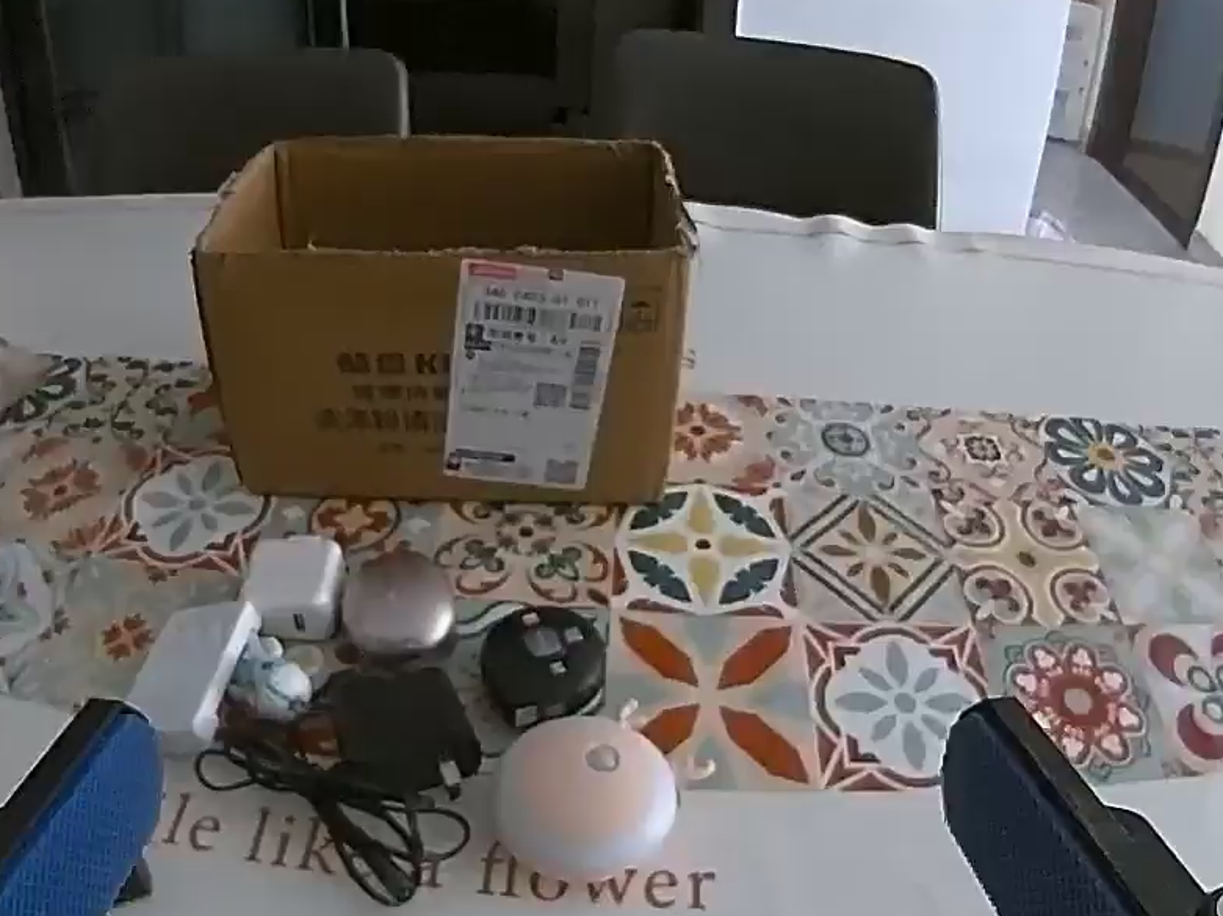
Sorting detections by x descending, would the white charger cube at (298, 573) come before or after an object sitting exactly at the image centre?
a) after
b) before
a)
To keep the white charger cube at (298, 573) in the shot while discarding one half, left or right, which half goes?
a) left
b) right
b)
